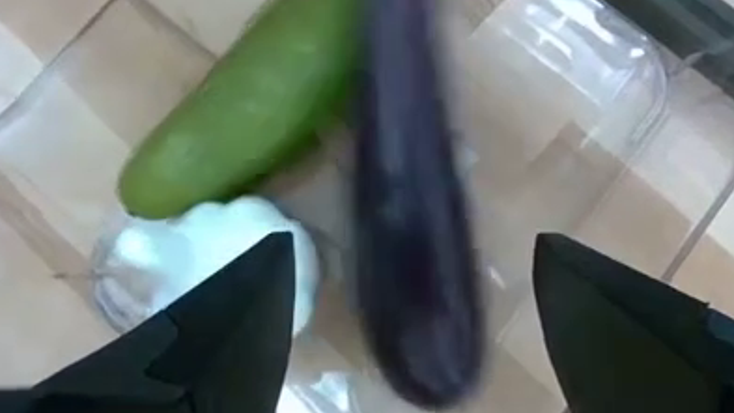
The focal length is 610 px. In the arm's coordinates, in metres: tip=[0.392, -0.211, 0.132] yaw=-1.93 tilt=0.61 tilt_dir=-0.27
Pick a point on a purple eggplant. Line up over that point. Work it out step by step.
Purple eggplant: pixel (419, 284)
Going straight down, the gripper lands at: (425, 290)
Gap right in the picture ≈ -0.002 m
Gap up in the picture ≈ 0.002 m
Picture right, in the arm's axes = (cos(yaw), sin(yaw)) = (cos(-1.93), sin(-1.93)) = (-0.352, -0.936)
Picture up, in the arm's axes = (-sin(yaw), cos(yaw)) = (0.936, -0.352)
Move = gap right × picture right + gap up × picture up = -0.002 × (-0.352, -0.936) + 0.002 × (0.936, -0.352) = (0.003, 0.001) m
Target = tip + move = (0.392, -0.211) + (0.003, 0.001) = (0.395, -0.210) m
Length of the move = √(0.003² + 0.001²) = 0.003 m
Lined up before the move (within 0.02 m)? 0.003 < 0.02, so yes
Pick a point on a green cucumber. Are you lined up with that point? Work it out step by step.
Green cucumber: pixel (273, 90)
Going straight down, the gripper lands at: (425, 290)
Gap right in the picture ≈ -0.050 m
Gap up in the picture ≈ 0.068 m
Picture right, in the arm's axes = (cos(yaw), sin(yaw)) = (cos(-1.93), sin(-1.93)) = (-0.352, -0.936)
Picture up, in the arm's axes = (-sin(yaw), cos(yaw)) = (0.936, -0.352)
Move = gap right × picture right + gap up × picture up = -0.050 × (-0.352, -0.936) + 0.068 × (0.936, -0.352) = (0.081, 0.023) m
Target = tip + move = (0.392, -0.211) + (0.081, 0.023) = (0.473, -0.188) m
Length of the move = √(0.081² + 0.023²) = 0.084 m
Lined up (within 0.02 m)? 0.084 ≥ 0.02, so no
